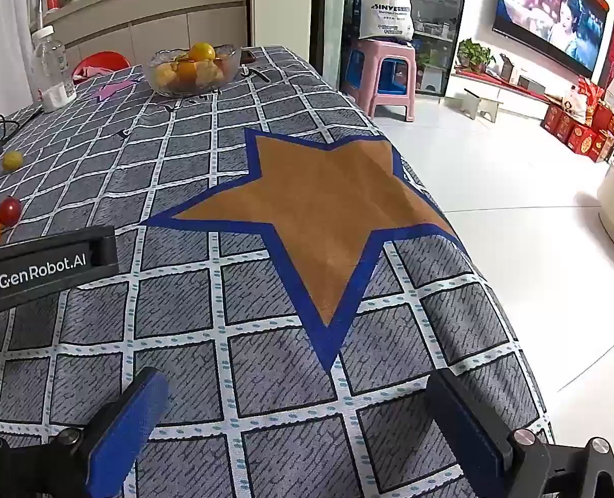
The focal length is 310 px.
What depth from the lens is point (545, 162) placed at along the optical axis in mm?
1600

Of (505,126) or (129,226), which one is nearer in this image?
(129,226)

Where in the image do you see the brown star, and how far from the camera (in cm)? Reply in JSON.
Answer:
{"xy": [324, 209], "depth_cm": 17.1}

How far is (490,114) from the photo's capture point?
191.5 cm

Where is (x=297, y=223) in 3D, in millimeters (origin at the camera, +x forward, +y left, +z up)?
(164, 5, 14)

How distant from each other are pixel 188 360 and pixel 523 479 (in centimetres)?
11.9

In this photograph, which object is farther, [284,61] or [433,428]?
[284,61]

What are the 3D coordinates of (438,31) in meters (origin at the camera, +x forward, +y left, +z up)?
(1.584, -0.880, 1.485)

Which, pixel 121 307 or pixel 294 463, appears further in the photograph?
pixel 121 307

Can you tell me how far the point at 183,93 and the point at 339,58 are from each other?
1358 mm

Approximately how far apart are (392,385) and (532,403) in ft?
0.223

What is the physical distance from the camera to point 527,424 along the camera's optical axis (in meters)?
0.089

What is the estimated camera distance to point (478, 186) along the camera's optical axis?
1231mm

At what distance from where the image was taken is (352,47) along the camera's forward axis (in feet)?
4.612

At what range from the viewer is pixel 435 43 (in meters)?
1.632

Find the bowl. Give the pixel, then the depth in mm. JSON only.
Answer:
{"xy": [191, 68], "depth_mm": 301}

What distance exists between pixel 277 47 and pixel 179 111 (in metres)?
0.342

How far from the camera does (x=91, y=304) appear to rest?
125 millimetres

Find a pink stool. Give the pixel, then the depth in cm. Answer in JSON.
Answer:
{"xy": [387, 75], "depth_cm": 157.9}

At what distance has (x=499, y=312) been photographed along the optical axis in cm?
12.7
